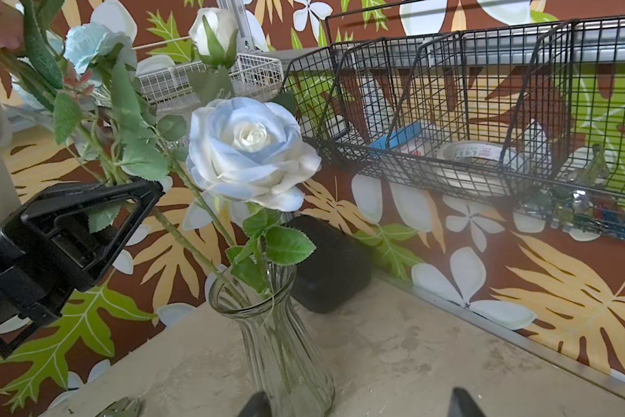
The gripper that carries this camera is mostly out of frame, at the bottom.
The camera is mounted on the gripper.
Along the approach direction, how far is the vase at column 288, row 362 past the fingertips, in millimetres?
236 mm.

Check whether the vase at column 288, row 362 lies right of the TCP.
No.

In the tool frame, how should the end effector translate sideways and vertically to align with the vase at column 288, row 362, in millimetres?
Left 81 mm, down 254 mm.

